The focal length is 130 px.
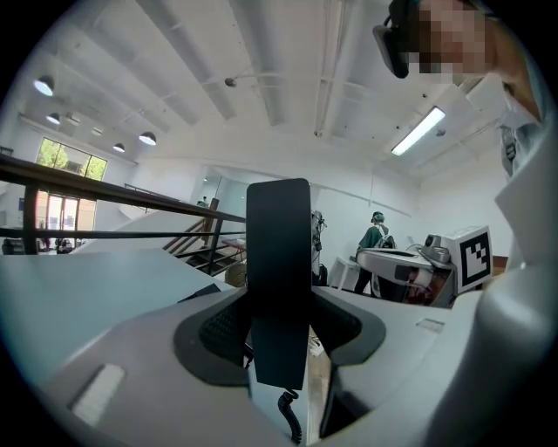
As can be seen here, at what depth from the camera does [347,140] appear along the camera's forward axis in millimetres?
2598

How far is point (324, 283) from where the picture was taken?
93.15 inches

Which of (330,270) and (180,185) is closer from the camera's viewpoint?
(330,270)

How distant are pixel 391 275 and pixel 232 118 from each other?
452.5cm

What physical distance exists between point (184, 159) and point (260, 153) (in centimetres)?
257.7

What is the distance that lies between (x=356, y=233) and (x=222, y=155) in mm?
3794

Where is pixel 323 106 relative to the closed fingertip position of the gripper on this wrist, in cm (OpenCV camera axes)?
(81.0, -216.0, 175.9)

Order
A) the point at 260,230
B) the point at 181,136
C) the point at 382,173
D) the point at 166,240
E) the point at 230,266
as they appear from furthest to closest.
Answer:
the point at 181,136 > the point at 382,173 > the point at 166,240 > the point at 230,266 > the point at 260,230

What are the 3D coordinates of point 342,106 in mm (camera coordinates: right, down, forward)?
(1166, -2120, 1782)

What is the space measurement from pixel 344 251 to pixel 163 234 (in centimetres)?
297.3

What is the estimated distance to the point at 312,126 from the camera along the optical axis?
2669 millimetres

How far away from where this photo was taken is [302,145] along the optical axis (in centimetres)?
283.2

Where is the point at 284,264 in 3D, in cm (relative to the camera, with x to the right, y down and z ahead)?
(0.5, 3.2, 9.7)

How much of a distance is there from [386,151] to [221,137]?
4.250 meters

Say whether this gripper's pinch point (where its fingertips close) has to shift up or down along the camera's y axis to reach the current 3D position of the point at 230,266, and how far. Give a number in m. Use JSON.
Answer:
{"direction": "down", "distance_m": 0.267}

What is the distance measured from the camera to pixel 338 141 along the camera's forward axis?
2.687 m

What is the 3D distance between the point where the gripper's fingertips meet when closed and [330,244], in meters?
2.849

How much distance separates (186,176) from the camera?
337.8cm

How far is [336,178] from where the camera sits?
268.3 cm

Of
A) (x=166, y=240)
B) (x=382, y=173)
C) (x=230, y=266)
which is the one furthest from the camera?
(x=382, y=173)

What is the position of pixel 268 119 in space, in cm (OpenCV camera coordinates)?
(-24.2, -247.9, 267.6)

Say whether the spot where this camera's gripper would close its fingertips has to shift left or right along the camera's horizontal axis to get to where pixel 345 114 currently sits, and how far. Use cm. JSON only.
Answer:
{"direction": "right", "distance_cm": 129.5}

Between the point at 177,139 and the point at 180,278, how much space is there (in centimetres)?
532.1

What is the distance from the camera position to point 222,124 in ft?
10.440

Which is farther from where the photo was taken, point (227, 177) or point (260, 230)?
point (227, 177)

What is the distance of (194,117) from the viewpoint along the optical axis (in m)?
3.088

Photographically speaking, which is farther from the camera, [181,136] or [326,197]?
[181,136]
